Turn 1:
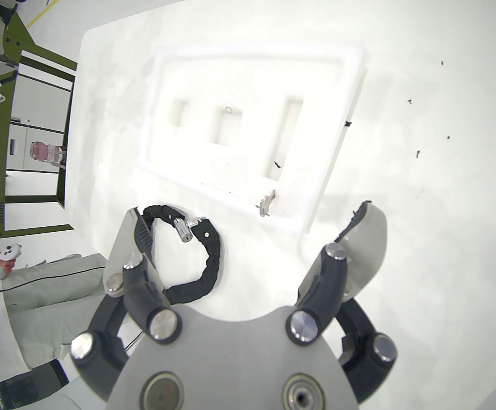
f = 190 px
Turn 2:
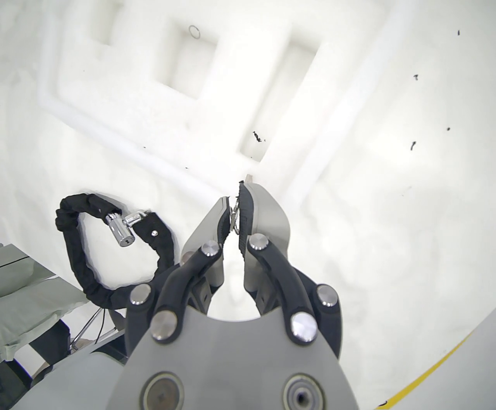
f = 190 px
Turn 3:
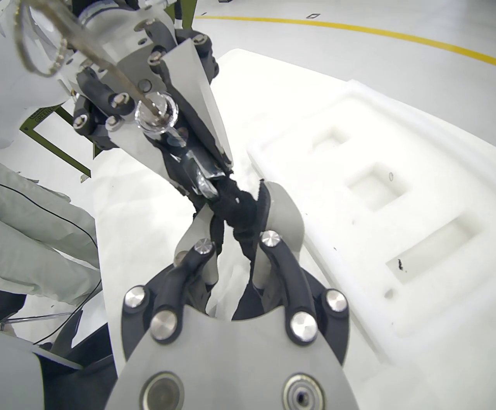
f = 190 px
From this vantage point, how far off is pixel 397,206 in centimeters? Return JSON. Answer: {"answer_cm": 19.5}
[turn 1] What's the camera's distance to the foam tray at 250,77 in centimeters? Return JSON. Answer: {"answer_cm": 23.6}
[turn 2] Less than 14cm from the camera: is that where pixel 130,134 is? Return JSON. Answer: {"answer": false}
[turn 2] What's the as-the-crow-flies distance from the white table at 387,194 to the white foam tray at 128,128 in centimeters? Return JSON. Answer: {"answer_cm": 26.3}
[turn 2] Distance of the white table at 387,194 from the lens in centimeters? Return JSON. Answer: {"answer_cm": 17.2}
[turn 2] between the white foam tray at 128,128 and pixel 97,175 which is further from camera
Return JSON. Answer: {"answer": "pixel 97,175"}
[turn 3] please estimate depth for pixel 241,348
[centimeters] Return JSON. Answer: {"answer_cm": 5.5}
